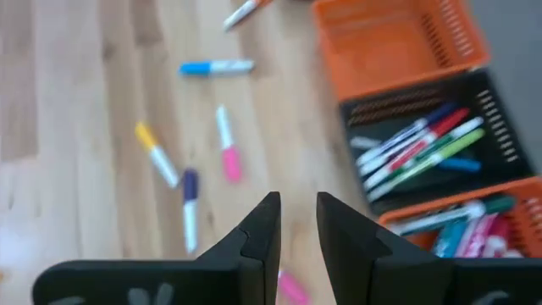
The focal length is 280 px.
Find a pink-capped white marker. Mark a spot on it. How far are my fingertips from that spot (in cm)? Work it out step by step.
Where the fingertips would meet: pixel (298, 200), depth ≈ 10.9 cm
Pink-capped white marker: pixel (230, 155), depth ≈ 30.6 cm
Forward = object depth - fingertip depth = 30.6 - 10.9 = 19.7 cm
Right of the fingertips ≈ -5.6 cm
Down from the fingertips ≈ -1.7 cm
Distance = sqrt(forward^2 + right^2 + down^2) = sqrt(19.7^2 + (-5.6)^2 + (-1.7)^2) = 20.6 cm
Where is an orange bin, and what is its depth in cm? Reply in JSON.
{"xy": [398, 42], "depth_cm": 33.0}
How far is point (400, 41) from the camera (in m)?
0.331
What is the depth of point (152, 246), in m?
0.295
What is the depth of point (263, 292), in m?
0.058
